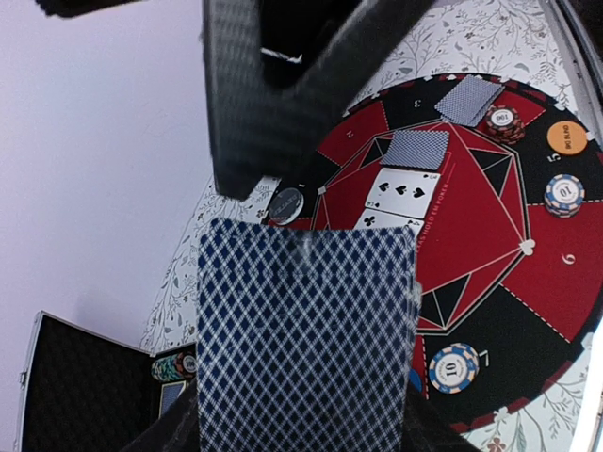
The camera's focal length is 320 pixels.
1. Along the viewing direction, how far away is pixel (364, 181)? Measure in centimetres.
Somewhere near 42.1 cm.
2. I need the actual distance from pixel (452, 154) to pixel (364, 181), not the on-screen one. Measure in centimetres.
They're about 12.3 cm apart.
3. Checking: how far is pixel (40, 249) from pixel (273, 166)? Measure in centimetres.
About 60.6 cm.
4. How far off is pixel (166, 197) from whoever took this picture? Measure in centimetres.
64.1 cm.
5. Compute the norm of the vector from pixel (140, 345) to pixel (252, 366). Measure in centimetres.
Approximately 63.8 cm.
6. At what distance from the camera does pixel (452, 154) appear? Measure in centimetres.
35.1 cm from the camera.
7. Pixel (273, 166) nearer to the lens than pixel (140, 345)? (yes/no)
yes
